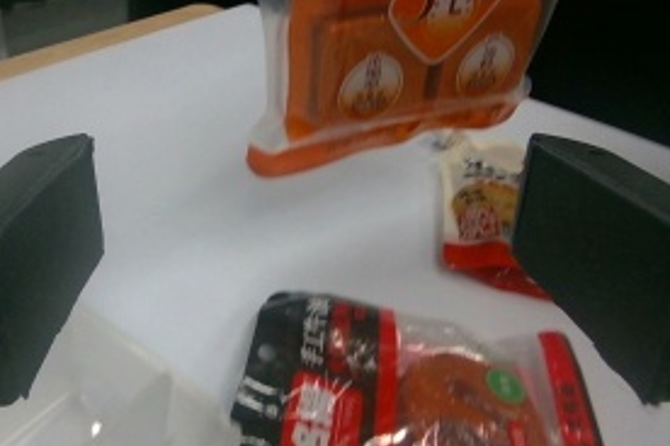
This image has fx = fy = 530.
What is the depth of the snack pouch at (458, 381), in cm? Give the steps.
Real span ≈ 16.0 cm
Edge pixels: (241, 381), (581, 381)
Apparent span = 581 − 241 = 340 px
Distance = focal length × real span ÷ apparent span = 530 × 16.0 ÷ 340 = 24.9 cm
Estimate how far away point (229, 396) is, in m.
0.237
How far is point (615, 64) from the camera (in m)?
0.587
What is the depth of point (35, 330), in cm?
7.6
